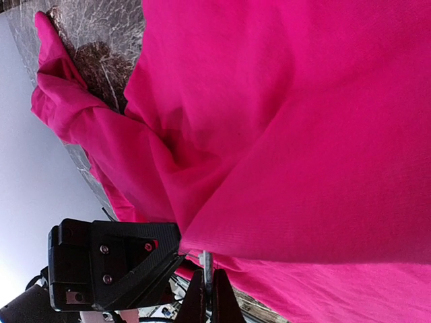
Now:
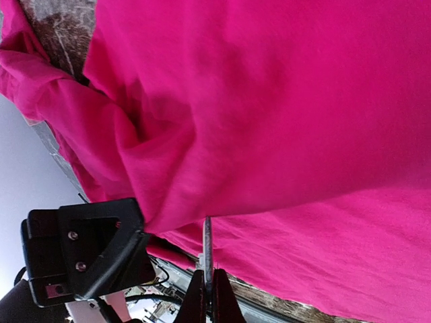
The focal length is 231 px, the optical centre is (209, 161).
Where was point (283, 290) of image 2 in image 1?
[298, 314]
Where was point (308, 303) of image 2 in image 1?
out of view
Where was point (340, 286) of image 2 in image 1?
[353, 313]
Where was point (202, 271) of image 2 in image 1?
on the gripper
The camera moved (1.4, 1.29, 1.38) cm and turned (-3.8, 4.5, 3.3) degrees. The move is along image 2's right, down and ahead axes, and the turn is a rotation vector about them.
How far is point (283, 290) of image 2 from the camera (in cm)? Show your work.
Same point in image 1: (298, 314)
Lens distortion: too large to triangulate
Estimated depth ≈ 20.8 cm
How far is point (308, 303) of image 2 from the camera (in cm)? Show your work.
Same point in image 1: out of view, so can't triangulate
Estimated depth ≈ 20.2 cm
